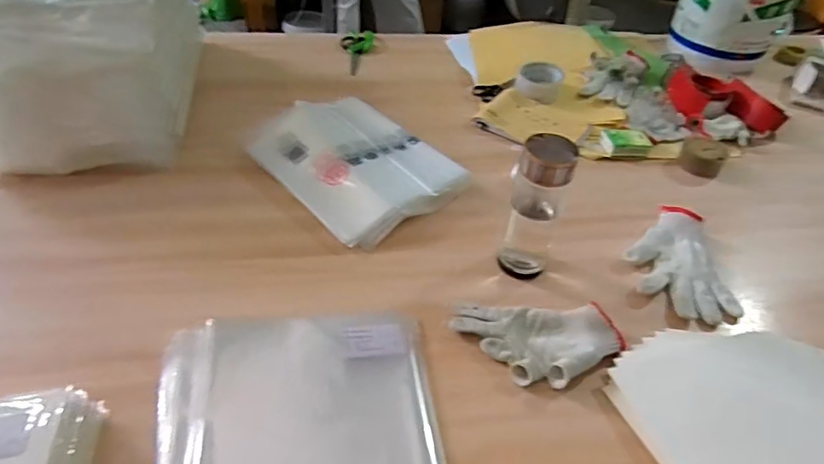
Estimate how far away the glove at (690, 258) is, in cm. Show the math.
Edges: (661, 205), (714, 326)
True size across the view ≈ 18.0 cm
Apparent size = sqrt((714 - 661)^2 + (326 - 205)^2) = 132 px
Focal length ≈ 540 px
Distance from the camera = focal length * true size / apparent size = 540 * 18.0 / 132 = 73.6 cm
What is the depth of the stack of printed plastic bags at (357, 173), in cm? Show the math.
Edges: (296, 100), (417, 215)
True size across the view ≈ 26.4 cm
Apparent size = sqrt((417 - 296)^2 + (215 - 100)^2) = 167 px
Distance from the camera = focal length * true size / apparent size = 540 * 26.4 / 167 = 85.4 cm
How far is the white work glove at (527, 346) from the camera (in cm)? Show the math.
Edges: (452, 329), (614, 325)
True size across the view ≈ 18.9 cm
Apparent size = sqrt((614 - 452)^2 + (329 - 325)^2) = 162 px
Distance from the camera = focal length * true size / apparent size = 540 * 18.9 / 162 = 63.0 cm
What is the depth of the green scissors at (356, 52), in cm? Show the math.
Edges: (355, 33), (355, 75)
True size across the view ≈ 9.2 cm
Apparent size = 75 - 33 = 42 px
Distance from the camera = focal length * true size / apparent size = 540 * 9.2 / 42 = 118.3 cm
